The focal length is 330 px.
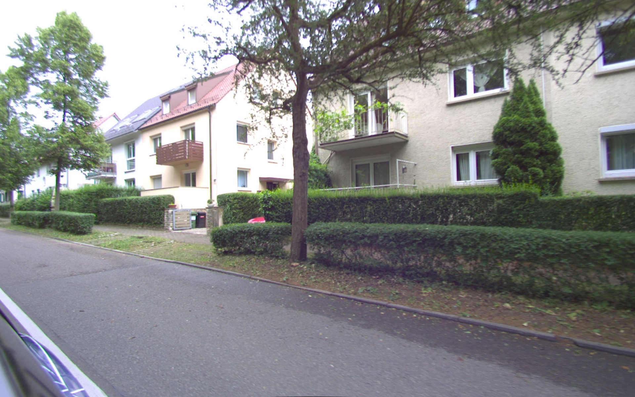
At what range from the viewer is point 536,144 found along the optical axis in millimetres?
9044

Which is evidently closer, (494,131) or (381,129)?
(494,131)

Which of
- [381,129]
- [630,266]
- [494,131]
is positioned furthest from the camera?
[381,129]

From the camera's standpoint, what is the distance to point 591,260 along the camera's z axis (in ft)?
13.3

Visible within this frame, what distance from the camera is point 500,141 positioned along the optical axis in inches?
389

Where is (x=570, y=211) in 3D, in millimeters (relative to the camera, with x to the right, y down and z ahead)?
(5662, 308, 7261)

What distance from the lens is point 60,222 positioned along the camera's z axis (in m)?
16.6

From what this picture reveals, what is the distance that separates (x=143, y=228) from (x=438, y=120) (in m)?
16.3

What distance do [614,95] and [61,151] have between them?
24079mm

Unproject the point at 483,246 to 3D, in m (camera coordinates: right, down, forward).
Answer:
(2.48, 0.69, 4.78)

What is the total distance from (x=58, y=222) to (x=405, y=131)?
17718 mm

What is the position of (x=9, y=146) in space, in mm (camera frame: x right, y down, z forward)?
(-21373, -3461, 23255)

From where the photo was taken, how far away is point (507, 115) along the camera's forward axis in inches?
378

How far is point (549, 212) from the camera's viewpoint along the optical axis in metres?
7.38

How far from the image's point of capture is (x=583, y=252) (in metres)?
4.17

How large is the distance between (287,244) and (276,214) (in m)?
4.63

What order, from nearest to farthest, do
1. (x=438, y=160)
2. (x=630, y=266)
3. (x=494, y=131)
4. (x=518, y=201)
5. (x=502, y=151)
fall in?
(x=630, y=266) < (x=518, y=201) < (x=502, y=151) < (x=494, y=131) < (x=438, y=160)

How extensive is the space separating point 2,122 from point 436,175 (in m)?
30.3

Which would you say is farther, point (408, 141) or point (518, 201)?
point (408, 141)

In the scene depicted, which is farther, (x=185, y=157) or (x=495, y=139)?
(x=185, y=157)

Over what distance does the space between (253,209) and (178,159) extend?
697 cm

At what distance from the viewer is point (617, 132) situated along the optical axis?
9.25 m

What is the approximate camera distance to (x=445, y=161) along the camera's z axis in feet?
38.3
